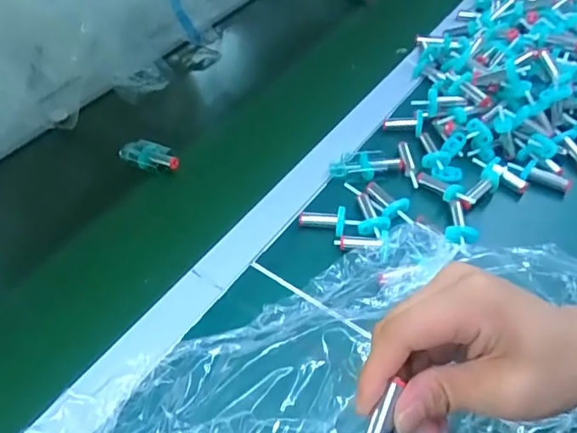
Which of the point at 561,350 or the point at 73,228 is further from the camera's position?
the point at 73,228

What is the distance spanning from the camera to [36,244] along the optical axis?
2.820ft

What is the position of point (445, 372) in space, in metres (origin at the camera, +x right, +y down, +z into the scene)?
(0.078, 0.077, 0.240)

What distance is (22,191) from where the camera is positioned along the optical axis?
31.85 inches

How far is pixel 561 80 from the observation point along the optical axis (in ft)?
1.708

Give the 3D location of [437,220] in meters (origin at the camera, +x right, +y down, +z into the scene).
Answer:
(0.146, 0.004, 0.478)

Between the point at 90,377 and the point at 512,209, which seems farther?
the point at 512,209

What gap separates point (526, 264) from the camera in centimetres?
40.4

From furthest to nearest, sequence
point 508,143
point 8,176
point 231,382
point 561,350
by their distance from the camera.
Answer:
point 8,176 → point 508,143 → point 231,382 → point 561,350

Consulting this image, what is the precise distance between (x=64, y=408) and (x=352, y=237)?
0.282m

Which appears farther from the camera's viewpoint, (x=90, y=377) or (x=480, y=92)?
(x=480, y=92)

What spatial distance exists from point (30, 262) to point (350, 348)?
2.374 ft

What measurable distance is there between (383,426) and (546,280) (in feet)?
0.764

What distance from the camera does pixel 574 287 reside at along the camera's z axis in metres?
0.397

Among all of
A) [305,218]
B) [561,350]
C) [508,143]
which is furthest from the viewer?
[508,143]

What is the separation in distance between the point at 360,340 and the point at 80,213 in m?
0.638

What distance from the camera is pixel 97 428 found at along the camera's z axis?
0.359 metres

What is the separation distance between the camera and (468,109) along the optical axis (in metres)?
0.547

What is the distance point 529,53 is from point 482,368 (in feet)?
1.448

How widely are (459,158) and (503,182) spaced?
0.183ft

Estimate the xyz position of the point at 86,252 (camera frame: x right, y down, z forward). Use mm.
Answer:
(-366, 65, 882)

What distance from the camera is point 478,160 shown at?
535 millimetres

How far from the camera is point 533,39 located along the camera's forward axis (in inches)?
22.80
